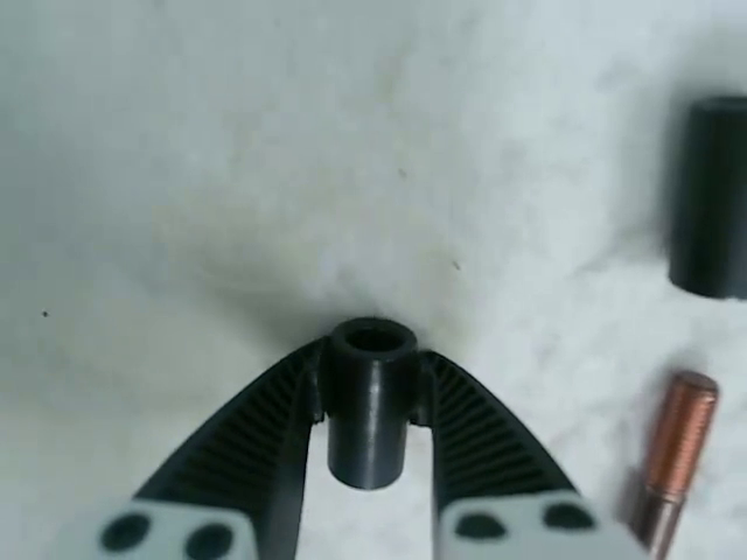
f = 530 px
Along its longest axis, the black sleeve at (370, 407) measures 4.1 cm.
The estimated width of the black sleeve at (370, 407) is 2.3 cm.
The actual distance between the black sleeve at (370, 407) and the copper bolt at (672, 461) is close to 7.0 cm.
